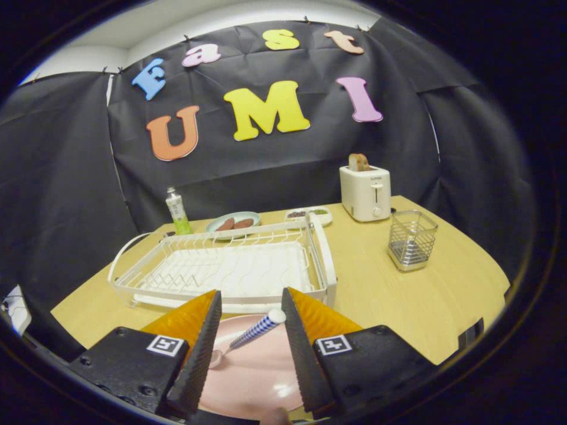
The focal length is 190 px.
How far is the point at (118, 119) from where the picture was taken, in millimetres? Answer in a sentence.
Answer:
The point at (118, 119) appears at a camera distance of 639 millimetres.
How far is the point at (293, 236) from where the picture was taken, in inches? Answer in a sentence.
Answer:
The point at (293, 236) is at a depth of 21.5 inches.
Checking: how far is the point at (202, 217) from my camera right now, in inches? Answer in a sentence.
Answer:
The camera sees the point at (202, 217) at a depth of 35.5 inches.
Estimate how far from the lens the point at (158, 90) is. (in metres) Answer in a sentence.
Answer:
From the viewpoint of this photo, the point at (158, 90) is 0.645 metres away.
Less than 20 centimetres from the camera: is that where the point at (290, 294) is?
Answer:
Yes.
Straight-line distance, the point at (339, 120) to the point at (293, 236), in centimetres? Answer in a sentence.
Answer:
The straight-line distance between the point at (339, 120) and the point at (293, 236) is 65.2 centimetres.
